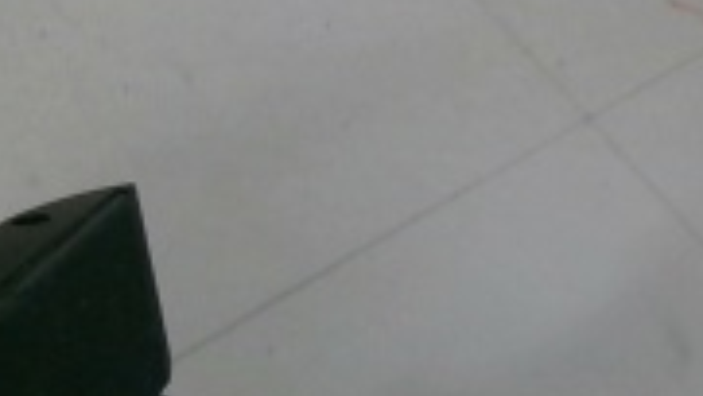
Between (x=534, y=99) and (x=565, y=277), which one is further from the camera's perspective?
(x=534, y=99)

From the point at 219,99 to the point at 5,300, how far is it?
104 mm

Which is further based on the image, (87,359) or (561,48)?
(561,48)

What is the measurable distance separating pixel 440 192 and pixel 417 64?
31 millimetres

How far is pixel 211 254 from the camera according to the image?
0.501ft

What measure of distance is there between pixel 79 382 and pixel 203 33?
4.47 inches

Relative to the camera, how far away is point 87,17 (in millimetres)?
181

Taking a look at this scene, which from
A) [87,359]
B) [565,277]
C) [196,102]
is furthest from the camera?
[196,102]

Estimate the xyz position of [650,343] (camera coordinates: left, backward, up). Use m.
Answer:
(-0.053, -0.142, -0.026)

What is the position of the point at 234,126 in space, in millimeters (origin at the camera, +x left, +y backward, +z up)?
(20, -167, 13)

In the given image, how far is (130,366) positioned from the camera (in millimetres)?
83

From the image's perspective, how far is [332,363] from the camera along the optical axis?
0.464 ft

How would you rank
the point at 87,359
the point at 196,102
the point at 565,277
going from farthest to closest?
the point at 196,102 > the point at 565,277 > the point at 87,359

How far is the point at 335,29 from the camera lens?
180 millimetres

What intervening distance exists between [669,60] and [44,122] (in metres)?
0.12

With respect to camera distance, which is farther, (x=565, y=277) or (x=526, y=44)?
(x=526, y=44)

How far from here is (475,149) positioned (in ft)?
0.54

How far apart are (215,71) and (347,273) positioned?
1.98 inches

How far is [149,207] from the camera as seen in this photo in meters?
0.16

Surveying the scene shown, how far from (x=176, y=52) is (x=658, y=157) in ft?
0.32

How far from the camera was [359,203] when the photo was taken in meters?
0.16

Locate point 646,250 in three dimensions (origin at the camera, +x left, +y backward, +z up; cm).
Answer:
(-5.5, -15.2, -0.9)

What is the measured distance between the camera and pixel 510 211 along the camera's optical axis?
157 millimetres
